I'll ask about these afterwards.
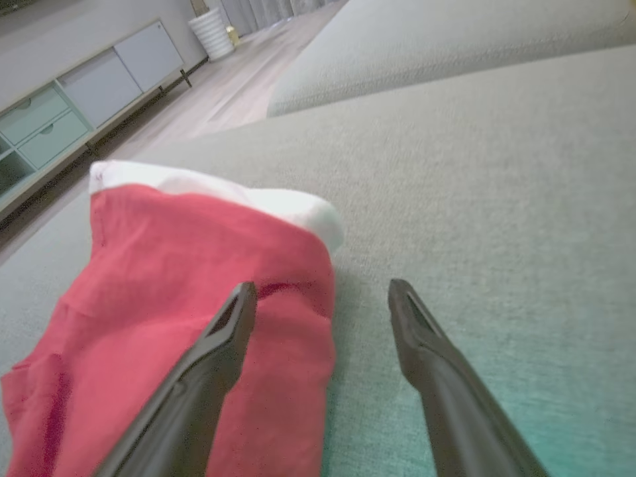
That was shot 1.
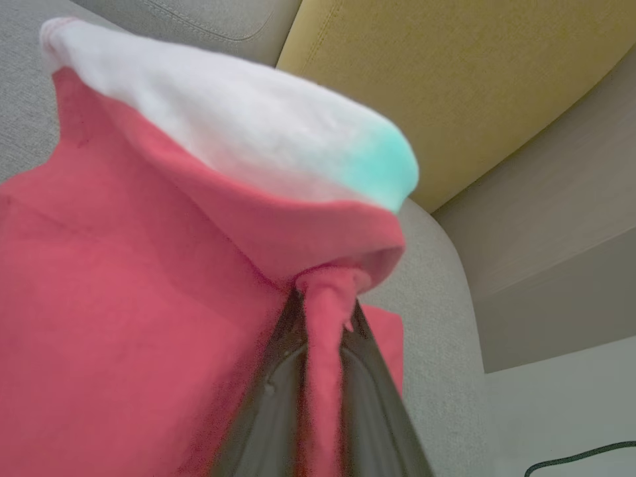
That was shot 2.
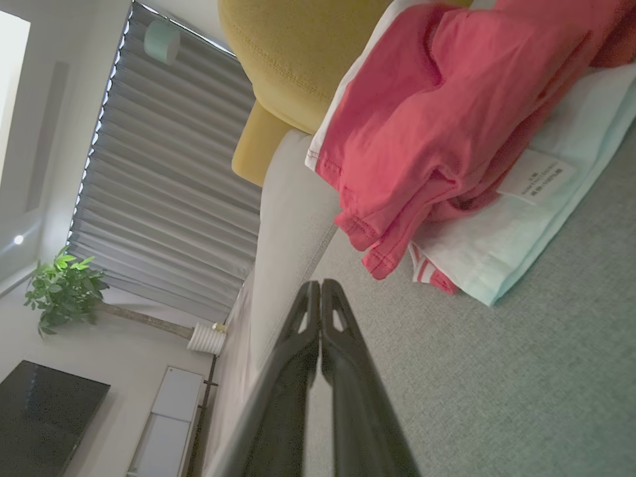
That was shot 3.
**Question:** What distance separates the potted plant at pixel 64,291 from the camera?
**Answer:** 122.2 inches.

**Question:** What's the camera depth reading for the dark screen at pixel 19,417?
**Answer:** 83.2 inches.

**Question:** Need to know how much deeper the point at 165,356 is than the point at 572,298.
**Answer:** 126.1 inches.

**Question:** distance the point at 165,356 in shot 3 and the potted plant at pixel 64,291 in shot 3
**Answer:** 45.6 inches.

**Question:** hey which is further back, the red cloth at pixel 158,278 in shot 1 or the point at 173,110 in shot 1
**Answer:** The point at 173,110 in shot 1.

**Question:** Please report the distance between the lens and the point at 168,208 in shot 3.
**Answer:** 150.5 inches.

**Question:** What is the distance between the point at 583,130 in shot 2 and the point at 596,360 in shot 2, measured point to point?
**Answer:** 13.4 inches.

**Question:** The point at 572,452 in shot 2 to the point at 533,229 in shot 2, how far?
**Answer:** 13.3 inches.

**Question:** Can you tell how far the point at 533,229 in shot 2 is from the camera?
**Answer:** 15.1 inches.

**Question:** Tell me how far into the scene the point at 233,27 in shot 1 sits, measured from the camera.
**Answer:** 148.0 inches.

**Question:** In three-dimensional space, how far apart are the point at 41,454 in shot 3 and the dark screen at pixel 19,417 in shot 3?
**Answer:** 13.5 inches.

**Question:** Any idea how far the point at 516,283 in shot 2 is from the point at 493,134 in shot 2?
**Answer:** 7.1 inches.

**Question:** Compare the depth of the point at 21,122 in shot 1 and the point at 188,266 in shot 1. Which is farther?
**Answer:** The point at 21,122 in shot 1.

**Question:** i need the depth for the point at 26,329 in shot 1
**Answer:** 10.1 inches.

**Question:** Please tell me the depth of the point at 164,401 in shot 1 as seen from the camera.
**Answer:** 2.6 inches.

